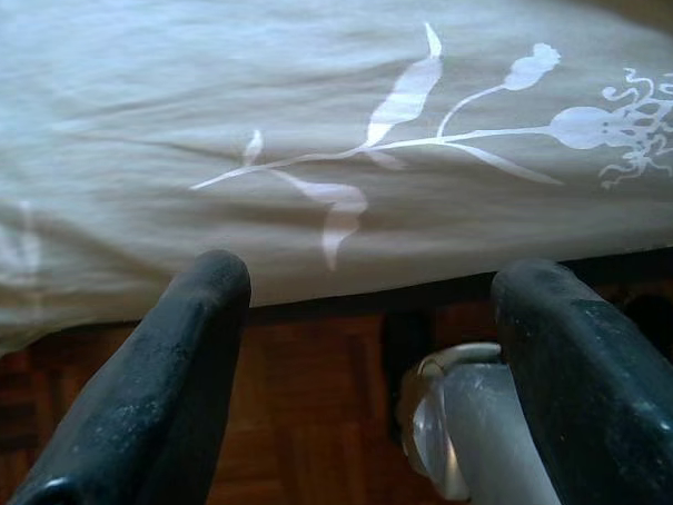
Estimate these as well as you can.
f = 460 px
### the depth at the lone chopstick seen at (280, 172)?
This photo doesn't show any lone chopstick.

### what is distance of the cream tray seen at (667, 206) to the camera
I don't see the cream tray anywhere in the frame.

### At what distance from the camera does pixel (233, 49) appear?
Its depth is about 9.4 in.

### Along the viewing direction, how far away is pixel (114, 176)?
The depth is 9.8 in.

